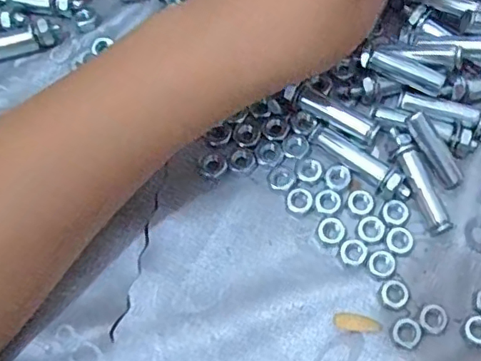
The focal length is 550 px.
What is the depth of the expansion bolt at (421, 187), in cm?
26.8
